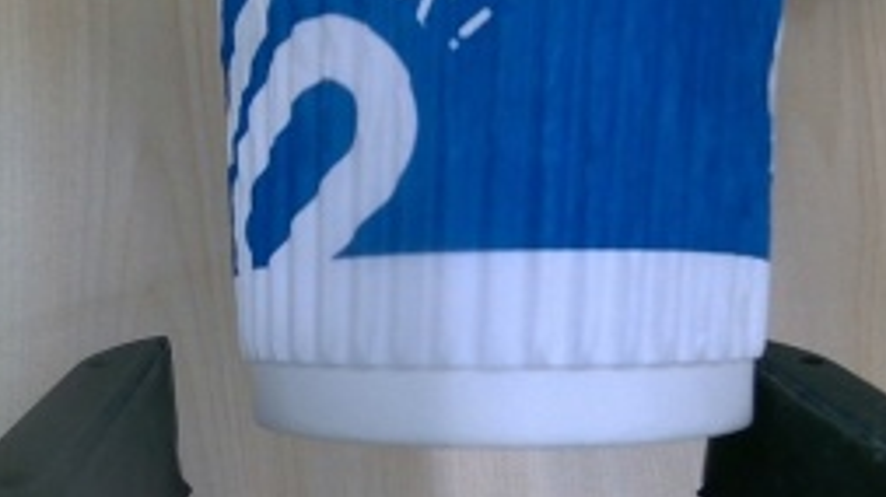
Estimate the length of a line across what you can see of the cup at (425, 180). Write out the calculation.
True size: about 5.6 cm
Endpoints: (229, 180), (768, 180)
Size in pixels = 768 - 229 = 539 px
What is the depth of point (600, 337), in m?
0.071
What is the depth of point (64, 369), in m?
0.201
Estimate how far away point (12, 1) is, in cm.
21.2
